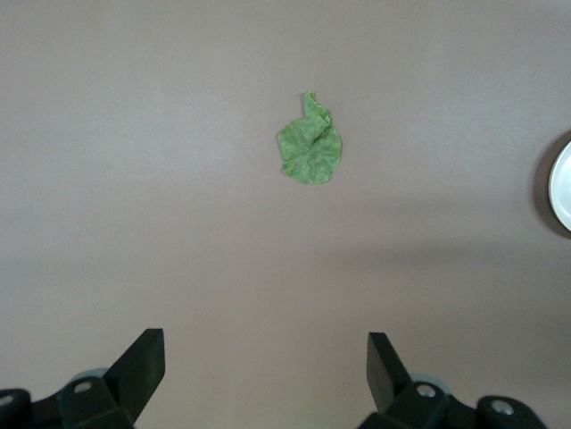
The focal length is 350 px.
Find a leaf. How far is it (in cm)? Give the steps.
Location: (310, 142)
Endpoints: (290, 177), (329, 117)
Apparent size = √((329 − 290)² + (177 − 117)²) = 72 px
Physical size ≈ 11.9 cm
Depth = focal length × physical size / apparent size = 350 × 11.9 / 72 = 57.8 cm
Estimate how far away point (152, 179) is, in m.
0.60
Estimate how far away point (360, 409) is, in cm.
66.0
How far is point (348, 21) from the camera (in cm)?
55.8
